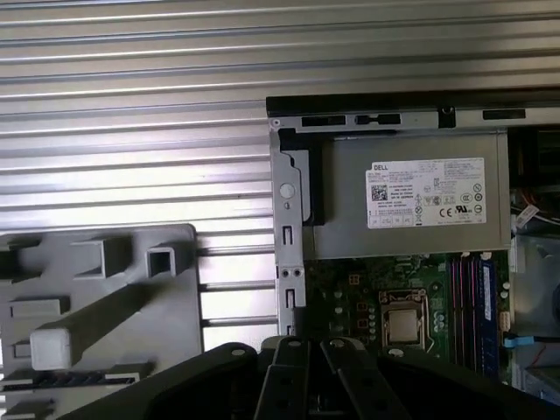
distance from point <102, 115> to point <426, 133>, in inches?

Approx. 13.1 in

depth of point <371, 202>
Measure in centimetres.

Approx. 22.2 cm

